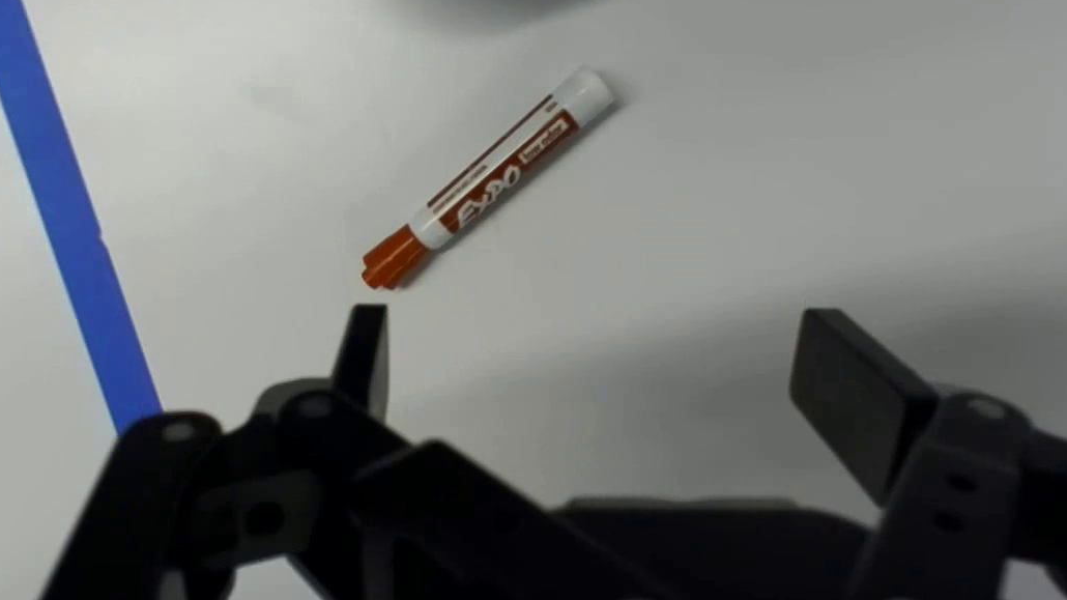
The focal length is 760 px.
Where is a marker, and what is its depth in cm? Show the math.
Position in the image: (568, 111)
Edges: (365, 282), (603, 81)
Size in pixels = sqrt((603 - 365)^2 + (282 - 81)^2) = 312 px
Real size ≈ 11.9 cm
Depth = focal length * real size / size in pixels = 760 * 11.9 / 312 = 29.0 cm
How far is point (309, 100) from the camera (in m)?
0.308
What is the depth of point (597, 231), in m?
0.305
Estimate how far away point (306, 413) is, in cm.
11.2
